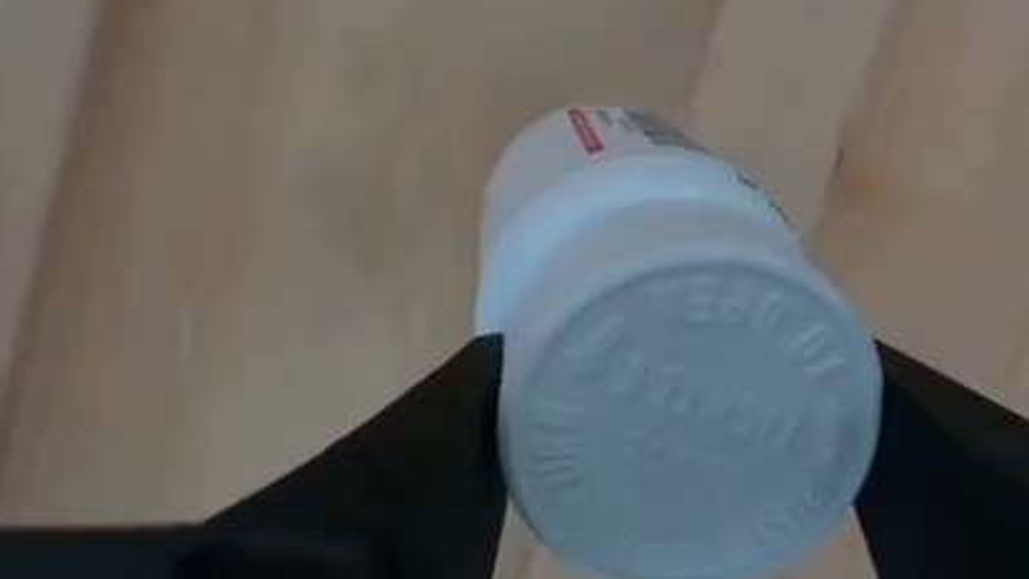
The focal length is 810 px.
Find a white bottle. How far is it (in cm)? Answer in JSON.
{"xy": [665, 375], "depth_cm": 8.6}
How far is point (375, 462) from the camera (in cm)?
7.0
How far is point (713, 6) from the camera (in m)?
0.210
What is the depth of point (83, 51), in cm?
18.0
